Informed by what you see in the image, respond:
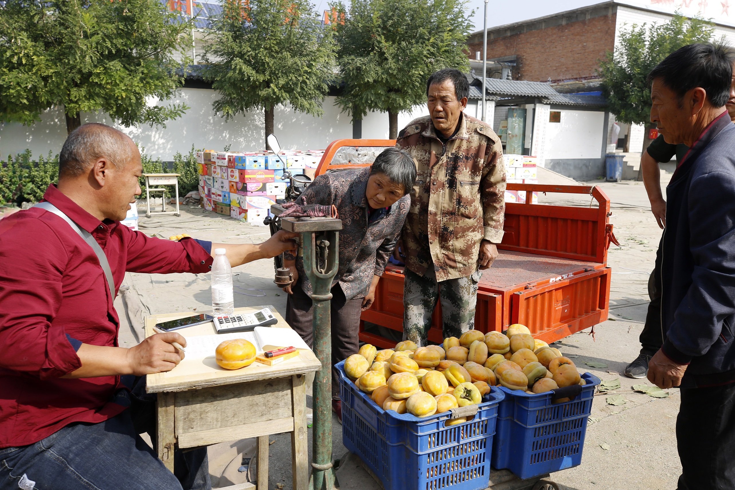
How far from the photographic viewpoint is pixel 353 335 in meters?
3.44

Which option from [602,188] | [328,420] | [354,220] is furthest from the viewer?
[602,188]

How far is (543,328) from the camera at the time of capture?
13.3ft

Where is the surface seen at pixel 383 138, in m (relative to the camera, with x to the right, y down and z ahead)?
(0.59, -3.81, 19.94)

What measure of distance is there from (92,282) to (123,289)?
4985mm

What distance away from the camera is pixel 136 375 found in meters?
2.38

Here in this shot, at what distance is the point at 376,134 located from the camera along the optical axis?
785 inches

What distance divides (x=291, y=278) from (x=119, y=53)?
12184 mm

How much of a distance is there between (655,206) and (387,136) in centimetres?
1647

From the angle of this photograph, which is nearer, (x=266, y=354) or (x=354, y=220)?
(x=266, y=354)

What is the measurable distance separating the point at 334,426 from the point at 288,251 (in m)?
1.25

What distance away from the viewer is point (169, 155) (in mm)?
16300

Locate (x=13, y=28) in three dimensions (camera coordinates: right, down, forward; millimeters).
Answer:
(-7001, -4290, 11356)

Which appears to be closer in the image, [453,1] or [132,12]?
[132,12]

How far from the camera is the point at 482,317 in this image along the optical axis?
12.5 feet

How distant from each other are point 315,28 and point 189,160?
205 inches

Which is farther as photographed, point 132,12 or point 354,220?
point 132,12

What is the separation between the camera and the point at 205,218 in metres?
12.9

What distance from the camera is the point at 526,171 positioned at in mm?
13482

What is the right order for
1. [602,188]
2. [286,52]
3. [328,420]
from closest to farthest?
[328,420]
[286,52]
[602,188]

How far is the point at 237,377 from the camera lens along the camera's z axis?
6.02 ft

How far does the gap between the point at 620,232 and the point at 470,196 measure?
886 centimetres

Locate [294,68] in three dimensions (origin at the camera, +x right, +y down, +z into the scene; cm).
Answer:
(-193, -472, 1505)
